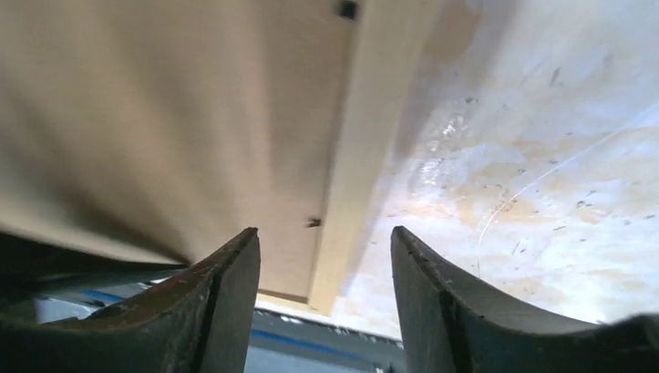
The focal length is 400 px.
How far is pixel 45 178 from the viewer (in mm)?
204

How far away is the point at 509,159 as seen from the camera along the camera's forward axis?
0.433 ft

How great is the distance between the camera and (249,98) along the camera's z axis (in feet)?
0.425

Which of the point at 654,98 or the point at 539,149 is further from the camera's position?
the point at 539,149

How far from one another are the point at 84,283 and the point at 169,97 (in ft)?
0.371

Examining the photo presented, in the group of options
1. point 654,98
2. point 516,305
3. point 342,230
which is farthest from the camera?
point 342,230

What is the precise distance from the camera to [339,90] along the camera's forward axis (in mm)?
119

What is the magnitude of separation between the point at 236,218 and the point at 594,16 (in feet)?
0.531

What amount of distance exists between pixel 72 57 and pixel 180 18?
0.050 m

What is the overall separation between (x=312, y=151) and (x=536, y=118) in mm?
74

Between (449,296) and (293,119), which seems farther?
(293,119)

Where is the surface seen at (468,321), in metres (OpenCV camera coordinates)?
(0.024, 0.023, 0.068)

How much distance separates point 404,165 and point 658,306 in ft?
0.524

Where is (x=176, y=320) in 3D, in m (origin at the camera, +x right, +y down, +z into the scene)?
(-0.027, 0.024, 0.070)

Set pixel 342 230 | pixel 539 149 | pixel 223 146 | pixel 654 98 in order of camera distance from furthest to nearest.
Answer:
1. pixel 342 230
2. pixel 223 146
3. pixel 539 149
4. pixel 654 98

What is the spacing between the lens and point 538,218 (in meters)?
0.156

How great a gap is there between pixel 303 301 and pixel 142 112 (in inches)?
6.67

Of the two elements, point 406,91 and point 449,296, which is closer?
point 449,296

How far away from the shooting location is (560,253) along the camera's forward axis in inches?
6.83

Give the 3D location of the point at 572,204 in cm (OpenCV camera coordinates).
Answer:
(9.1, 0.7, 14.4)

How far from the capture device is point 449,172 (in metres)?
0.144

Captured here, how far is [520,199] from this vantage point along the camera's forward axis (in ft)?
0.485

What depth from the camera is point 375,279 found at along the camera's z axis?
0.236 meters
